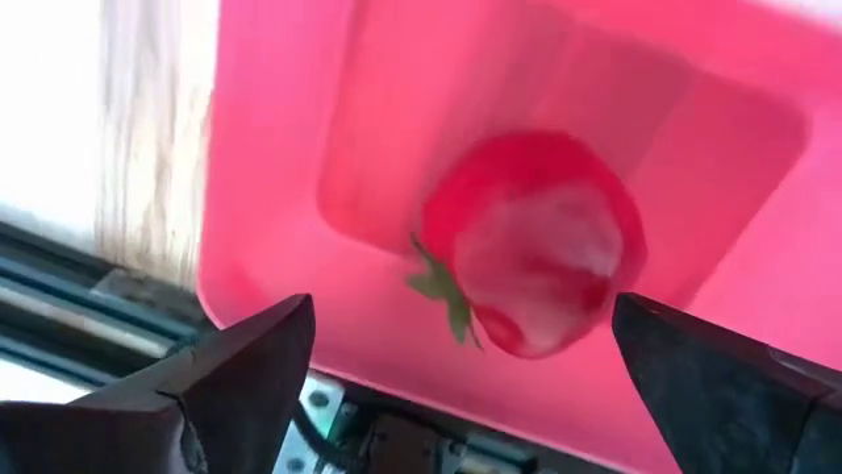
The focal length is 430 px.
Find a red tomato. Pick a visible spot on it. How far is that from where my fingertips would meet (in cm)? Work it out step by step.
Where the fingertips would meet: at (464, 316), depth ≈ 11.0 cm
Red tomato: at (533, 244), depth ≈ 12.8 cm
Ahead = object depth - fingertip depth = 12.8 - 11.0 = 1.8 cm
Right of the fingertips ≈ 2.2 cm
Down from the fingertips ≈ -1.8 cm
Distance = √(ahead² + right² + down²) = √(1.8² + 2.2² + (-1.8)²) = 3.4 cm
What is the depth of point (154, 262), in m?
0.213
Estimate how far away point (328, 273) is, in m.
0.173
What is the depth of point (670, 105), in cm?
15.0
